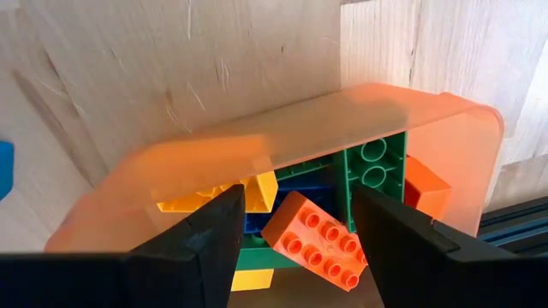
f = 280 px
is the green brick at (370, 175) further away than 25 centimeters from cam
no

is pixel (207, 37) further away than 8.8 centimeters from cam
yes

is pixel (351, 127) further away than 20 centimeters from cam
no

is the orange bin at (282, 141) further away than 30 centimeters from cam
no

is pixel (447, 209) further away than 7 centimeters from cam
yes

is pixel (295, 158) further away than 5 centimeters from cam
yes

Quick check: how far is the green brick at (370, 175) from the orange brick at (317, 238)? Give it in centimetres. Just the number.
4.4

